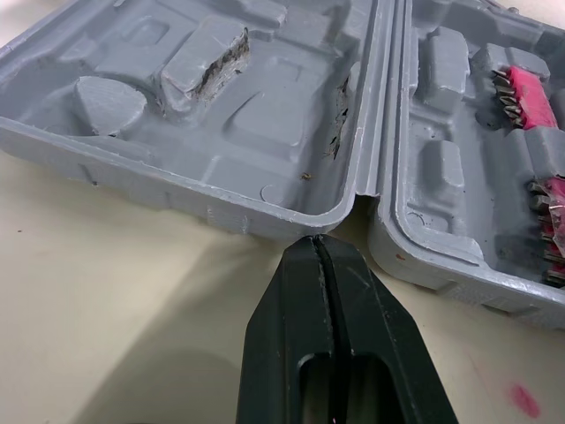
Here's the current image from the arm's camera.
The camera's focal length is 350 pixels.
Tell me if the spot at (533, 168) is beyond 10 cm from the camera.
Yes
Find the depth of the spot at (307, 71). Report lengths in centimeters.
The spot at (307, 71) sits about 15.8 cm away.
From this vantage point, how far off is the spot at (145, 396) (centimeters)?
Estimated at 8.2 cm.
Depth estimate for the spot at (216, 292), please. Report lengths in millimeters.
It's roughly 98 mm from the lens.
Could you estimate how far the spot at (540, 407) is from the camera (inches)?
Estimated at 3.8 in.
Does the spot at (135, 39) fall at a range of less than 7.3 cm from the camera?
No
